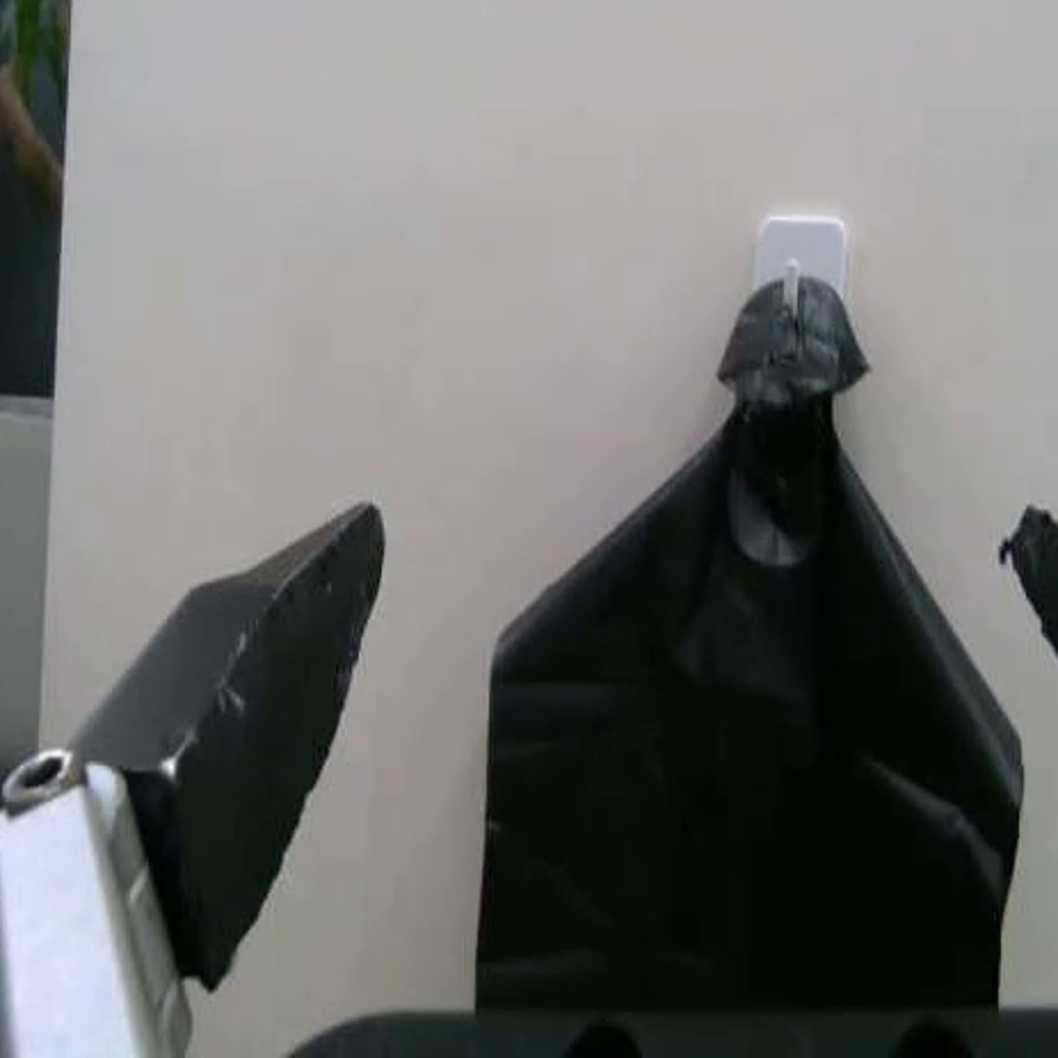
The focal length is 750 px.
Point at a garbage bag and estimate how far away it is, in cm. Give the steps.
Location: (752, 750)
Endpoints: (501, 641), (960, 647)
Span in pixels = √((960 - 501)² + (647 - 641)²) = 459 px
Real span ≈ 23.0 cm
Depth = focal length × real span / span in pixels = 750 × 23.0 / 459 = 37.6 cm
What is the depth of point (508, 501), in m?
0.47
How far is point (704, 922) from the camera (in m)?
0.41
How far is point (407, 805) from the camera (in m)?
0.49
